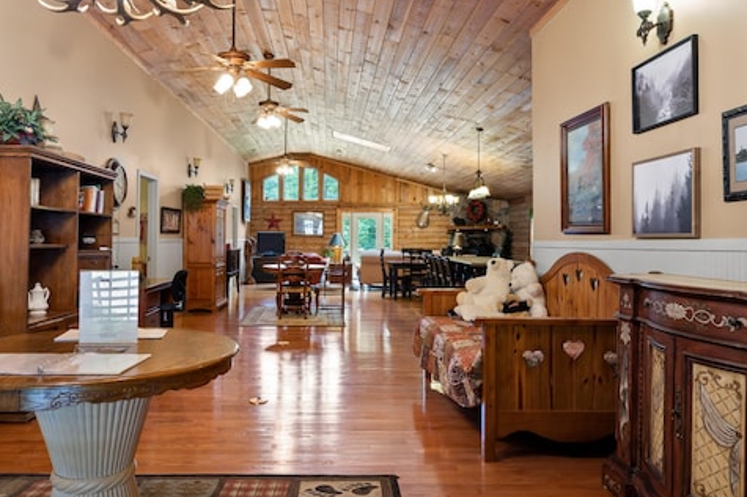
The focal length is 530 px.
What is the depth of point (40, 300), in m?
3.568
